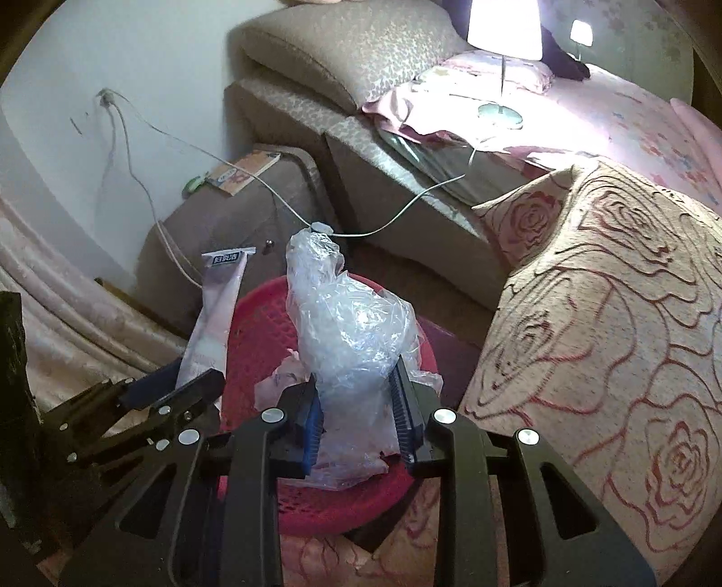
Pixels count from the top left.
Question: Depth-wise, which is further back, the surface at (187, 390) or the surface at (358, 160)?
Answer: the surface at (358, 160)

Question: Depth-wise, which is further back, the surface at (585, 412) or the surface at (590, 224)?
Answer: the surface at (590, 224)

Question: Depth-wise, which is further back, the surface at (369, 330) or the surface at (424, 100)?
Answer: the surface at (424, 100)

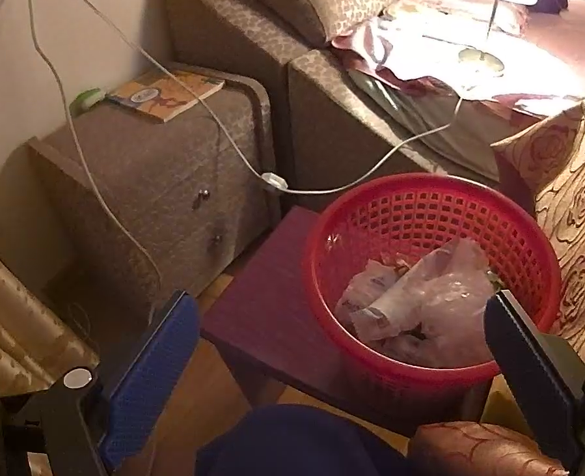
Question: Depth-wise, which is further back, the surface at (513, 344) or the surface at (148, 8)?
Answer: the surface at (148, 8)

Question: Depth-wise, which is further back, the surface at (395, 66) or the surface at (410, 294)?
Answer: the surface at (395, 66)

